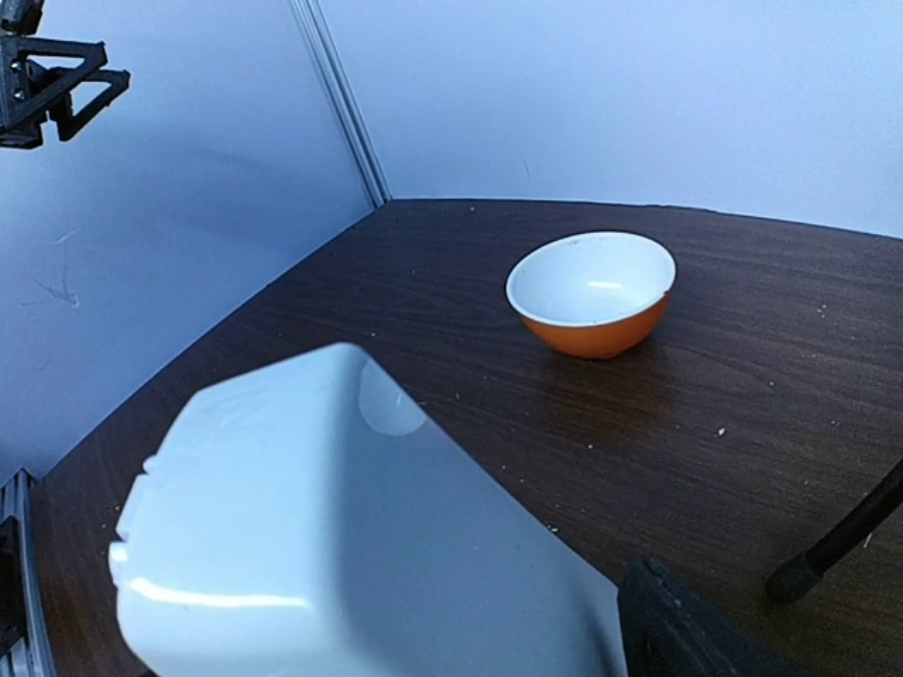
Need to know: does aligning with the small white-and-orange bowl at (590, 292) require a leftward move of the jaws? no
How far from the camera would you say the small white-and-orange bowl is? Depth: 35.7 centimeters.
